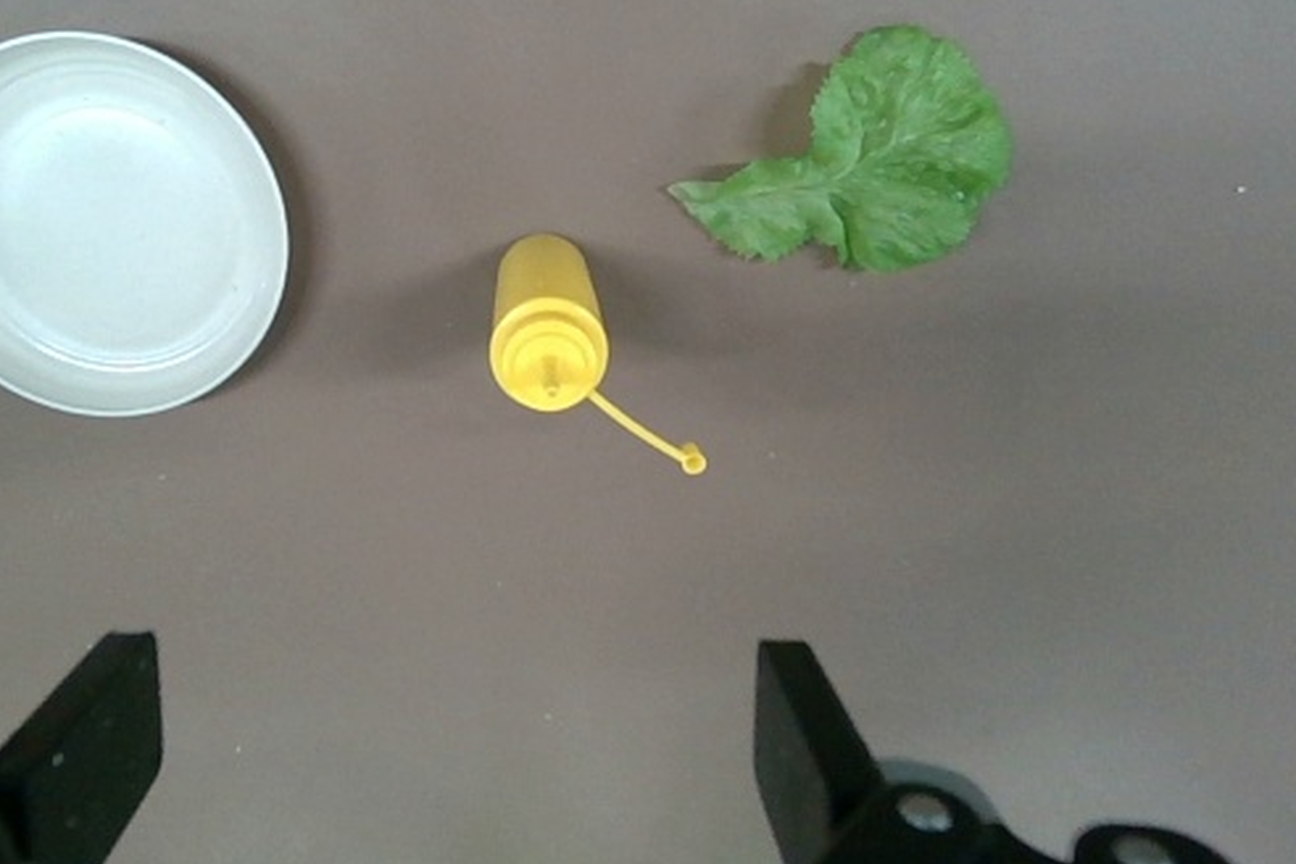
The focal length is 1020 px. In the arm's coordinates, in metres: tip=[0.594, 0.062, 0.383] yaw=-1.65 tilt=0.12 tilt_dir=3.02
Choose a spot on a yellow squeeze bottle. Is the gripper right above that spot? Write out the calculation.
Yellow squeeze bottle: pixel (546, 325)
Where the gripper would land: (508, 231)
Error right in the image ≈ 0.017 m
Error up in the image ≈ -0.011 m
Image right, in the arm's axes = (cos(yaw), sin(yaw)) = (cos(-1.65), sin(-1.65)) = (-0.079, -0.997)
Image up, in the arm's axes = (-sin(yaw), cos(yaw)) = (0.997, -0.079)
Move = error right × image right + error up × image up = 0.017 × (-0.079, -0.997) + (-0.011) × (0.997, -0.079) = (-0.012, -0.016) m
New position = tip + move = (0.594, 0.062) + (-0.012, -0.016) = (0.582, 0.046) m
Length of the move = √((-0.012)² + (-0.016)²) = 0.02000 m
Lined up (within 0.02 m)? 0.02000 ≥ 0.02, so no
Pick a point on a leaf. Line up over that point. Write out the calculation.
Leaf: pixel (910, 154)
Where the gripper would land: (508, 231)
Error right in the image ≈ 0.203 m
Error up in the image ≈ 0.040 m
Image right, in the arm's axes = (cos(yaw), sin(yaw)) = (cos(-1.65), sin(-1.65)) = (-0.079, -0.997)
Image up, in the arm's axes = (-sin(yaw), cos(yaw)) = (0.997, -0.079)
Move = error right × image right + error up × image up = 0.203 × (-0.079, -0.997) + 0.040 × (0.997, -0.079) = (0.024, -0.206) m
New position = tip + move = (0.594, 0.062) + (0.024, -0.206) = (0.618, -0.144) m
Length of the move = √(0.024² + (-0.206)²) = 0.207 m
Lined up before the move (within 0.02 m)? 0.207 ≥ 0.02, so no
